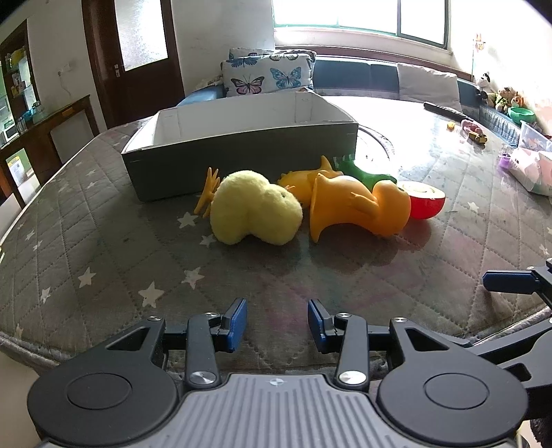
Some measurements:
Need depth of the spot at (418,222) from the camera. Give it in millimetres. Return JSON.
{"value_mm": 241}
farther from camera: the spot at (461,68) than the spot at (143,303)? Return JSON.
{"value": true}
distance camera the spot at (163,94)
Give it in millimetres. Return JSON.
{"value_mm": 1845}
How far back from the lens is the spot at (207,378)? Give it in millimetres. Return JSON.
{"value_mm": 62}
